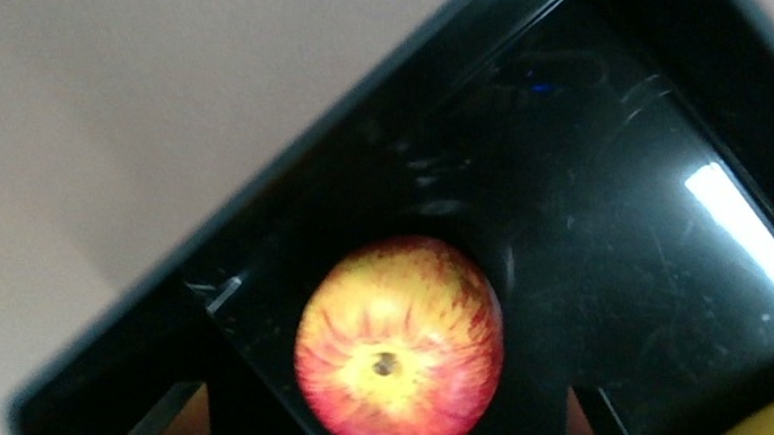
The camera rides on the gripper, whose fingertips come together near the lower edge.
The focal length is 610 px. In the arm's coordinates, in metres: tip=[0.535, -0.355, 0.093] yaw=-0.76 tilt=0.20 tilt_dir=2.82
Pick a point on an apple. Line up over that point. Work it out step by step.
Apple: at (398, 369)
Going straight down, the gripper lands at: (412, 366)
Error right in the picture ≈ -0.006 m
Error up in the picture ≈ -0.001 m
Picture right, in the arm's axes = (cos(yaw), sin(yaw)) = (cos(-0.76), sin(-0.76)) = (0.725, -0.689)
Picture up, in the arm's axes = (-sin(yaw), cos(yaw)) = (0.689, 0.725)
Move = error right × picture right + error up × picture up = -0.006 × (0.725, -0.689) + (-0.001) × (0.689, 0.725) = (-0.005, 0.003) m
Goal = tip + move = (0.535, -0.355) + (-0.005, 0.003) = (0.530, -0.352) m
Length of the move = √((-0.005)² + 0.003²) = 0.006 m
Lined up before moving (within 0.02 m)? 0.006 < 0.02, so yes
